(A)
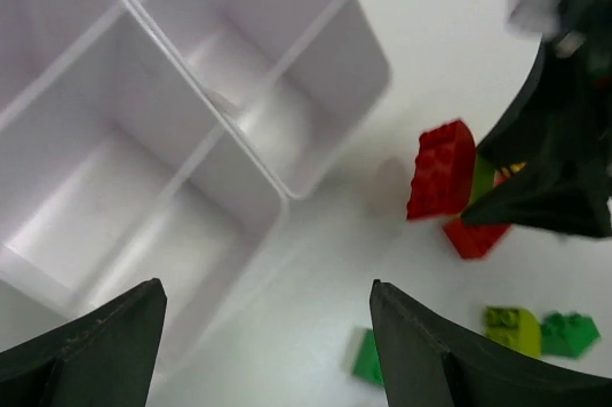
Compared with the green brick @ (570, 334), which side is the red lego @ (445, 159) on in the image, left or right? left
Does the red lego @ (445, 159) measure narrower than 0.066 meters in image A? yes
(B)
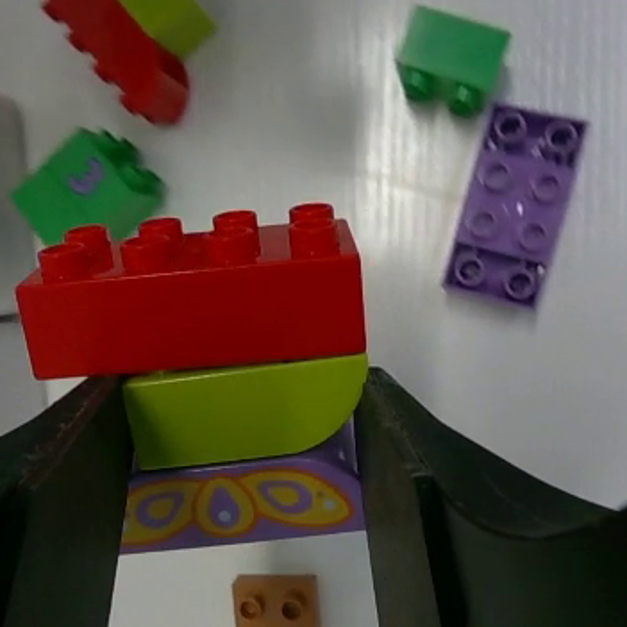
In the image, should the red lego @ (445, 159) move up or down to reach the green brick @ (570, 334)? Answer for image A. down
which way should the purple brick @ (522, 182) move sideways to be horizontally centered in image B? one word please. left
